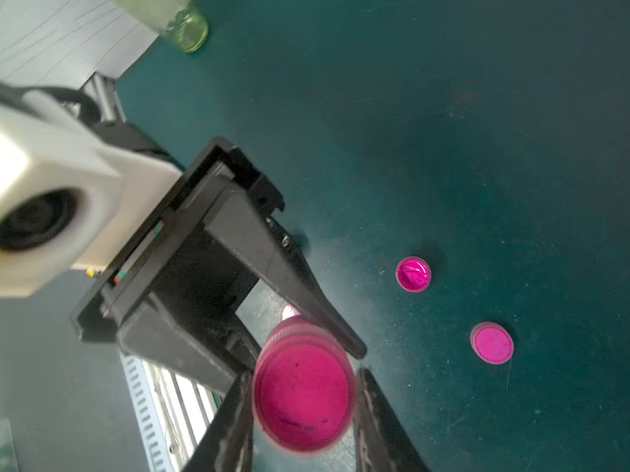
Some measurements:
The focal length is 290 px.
(1) how far left or right do the fingers have to go to be in line with the open jar
[A] 11.5 cm to the right
[B] 11.5 cm to the left
Solution: [A]
(2) How much approach distance remains between the fingertips and the open jar?
[A] 18.1 cm
[B] 12.0 cm
[C] 27.4 cm
Solution: [A]
(3) How far does the hand need to go straight ahead to be even with the lid?
[A] 13.7 cm
[B] 8.3 cm
[C] 5.0 cm
Solution: [A]
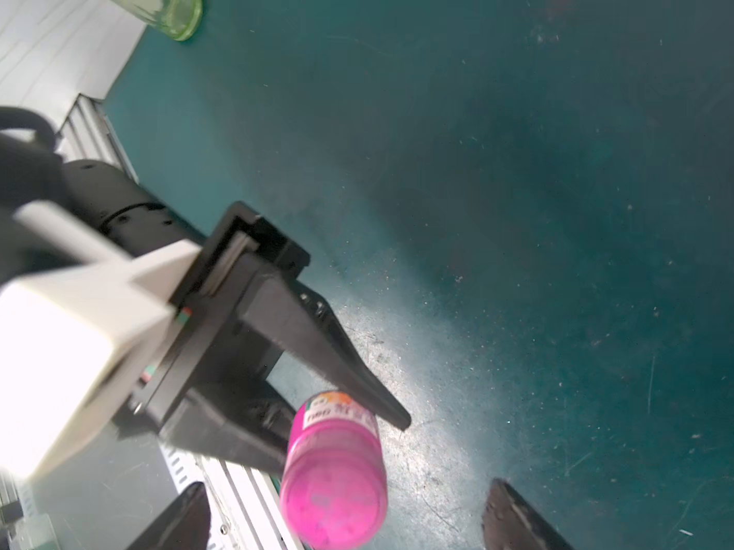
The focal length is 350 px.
(4) How much approach distance remains between the fingertips and the jar in cm?
Solution: 1.1 cm
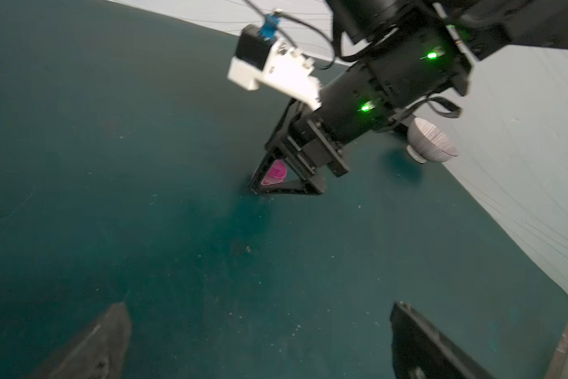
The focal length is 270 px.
(5) How much approach distance remains between the fingertips and the jar at <275, 175>?
[A] 21.5 cm
[B] 14.0 cm
Solution: [A]
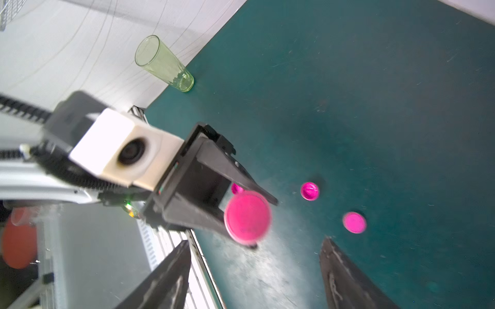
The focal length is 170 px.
(6) How much approach distance remains between the fingertips and the lid?
[A] 3.8 cm
[B] 6.1 cm
[C] 2.3 cm
Solution: [C]
